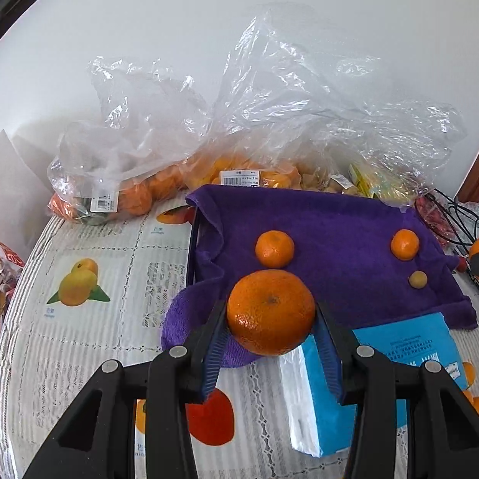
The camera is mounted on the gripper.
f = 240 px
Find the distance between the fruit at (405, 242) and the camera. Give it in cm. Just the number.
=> 28.3
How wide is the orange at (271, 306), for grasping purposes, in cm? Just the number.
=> 4.0
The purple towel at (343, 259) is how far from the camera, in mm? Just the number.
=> 284
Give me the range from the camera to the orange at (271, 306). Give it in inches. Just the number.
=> 3.9
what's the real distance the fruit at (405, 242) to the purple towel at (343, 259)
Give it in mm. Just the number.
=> 94
